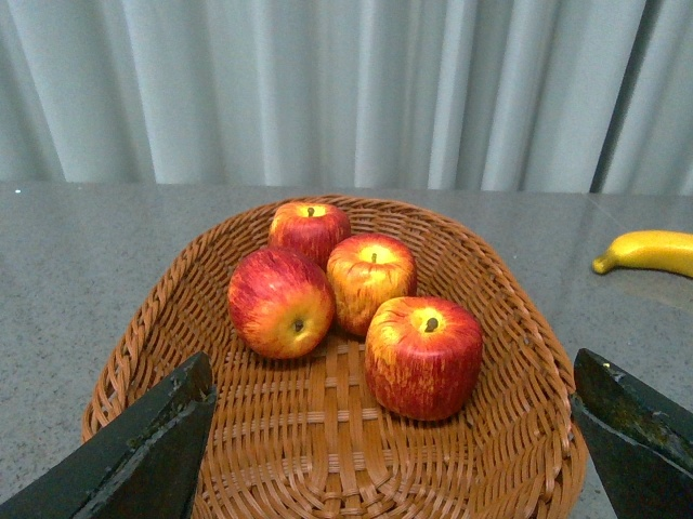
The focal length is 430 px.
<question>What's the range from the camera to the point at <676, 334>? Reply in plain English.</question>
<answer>The point at <676, 334> has a depth from the camera of 35.1 centimeters.</answer>
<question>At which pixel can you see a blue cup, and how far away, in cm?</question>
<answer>I can't find the blue cup in this picture.</answer>
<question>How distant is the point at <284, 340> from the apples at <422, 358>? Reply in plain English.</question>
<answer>Measured in 3D, the distance from the apples at <422, 358> to the point at <284, 340> is 9.3 centimeters.</answer>
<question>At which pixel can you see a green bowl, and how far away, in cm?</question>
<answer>I can't see the green bowl here.</answer>
